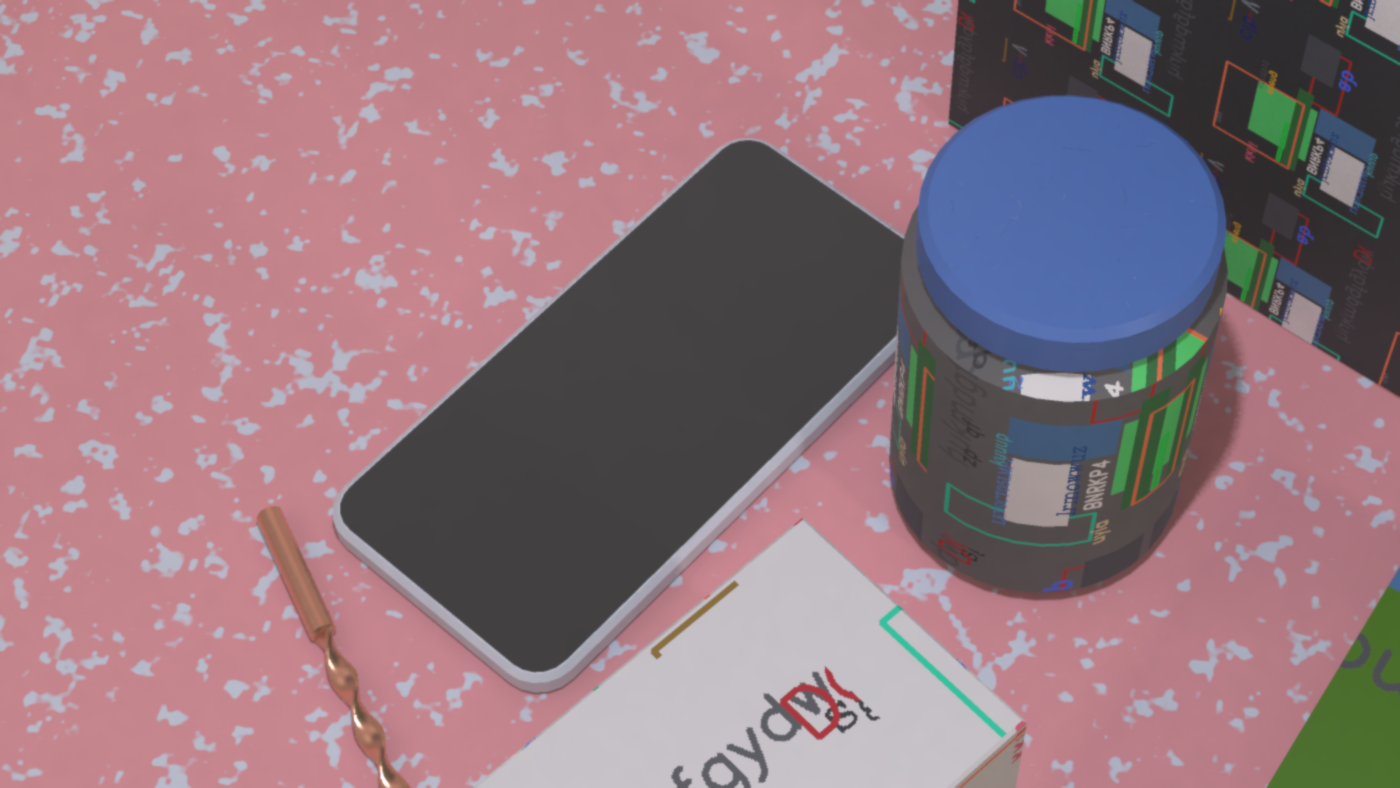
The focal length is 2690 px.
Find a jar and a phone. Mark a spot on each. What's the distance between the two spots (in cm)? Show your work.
Jar: at (1053, 340), depth ≈ 55.0 cm
Phone: at (633, 415), depth ≈ 66.2 cm
Difference across the image ≈ 9.0 cm
Depth difference = 66.2 - 55.0 = 11.2 cm
Distance = √(difference across the image² + depth difference²) = √(9.0² + 11.2²) = 14.4 cm
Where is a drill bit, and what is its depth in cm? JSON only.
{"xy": [324, 638], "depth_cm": 63.4}
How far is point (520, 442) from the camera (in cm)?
65.8
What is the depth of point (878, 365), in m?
0.669
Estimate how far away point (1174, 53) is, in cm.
63.2
